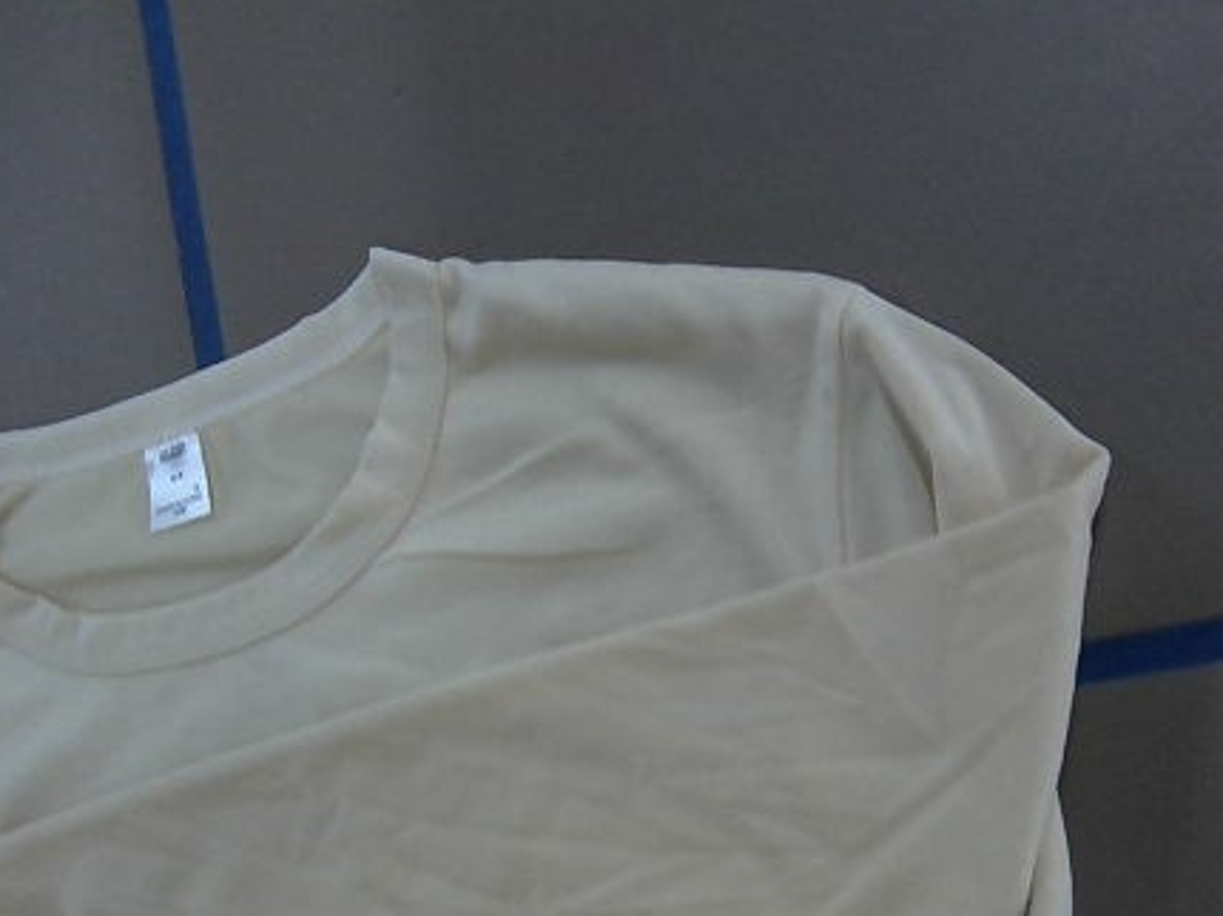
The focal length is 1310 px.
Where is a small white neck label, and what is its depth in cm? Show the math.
Position in the image: (177, 462)
Endpoints: (174, 440), (181, 522)
Size in the image = sqrt((181 - 174)^2 + (522 - 440)^2) = 82 px
Real size: about 2.5 cm
Depth = focal length * real size / size in the image = 1310 * 2.5 / 82 = 39.9 cm
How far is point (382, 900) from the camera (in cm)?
36.3
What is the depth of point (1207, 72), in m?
0.302
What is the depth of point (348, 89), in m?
0.369
